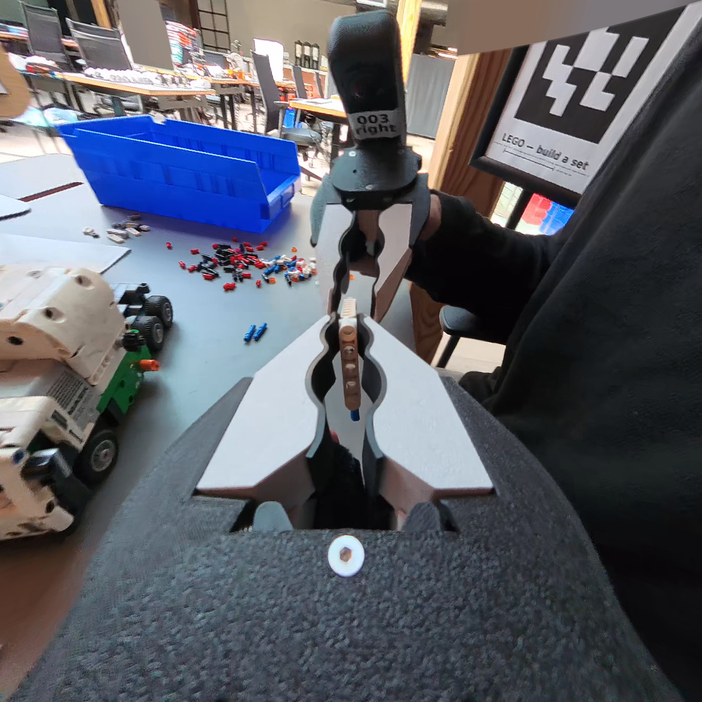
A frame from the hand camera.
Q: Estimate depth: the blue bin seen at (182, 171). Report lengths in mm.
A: 417 mm from the camera.
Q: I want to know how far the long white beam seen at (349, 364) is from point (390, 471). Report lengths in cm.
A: About 6 cm, straight-line.
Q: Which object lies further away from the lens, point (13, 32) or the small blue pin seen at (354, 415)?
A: It would be point (13, 32).
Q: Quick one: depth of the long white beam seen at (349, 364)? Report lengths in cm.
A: I'd estimate 13 cm.
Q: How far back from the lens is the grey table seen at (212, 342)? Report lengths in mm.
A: That's 282 mm.
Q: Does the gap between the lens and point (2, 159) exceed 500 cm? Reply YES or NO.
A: NO
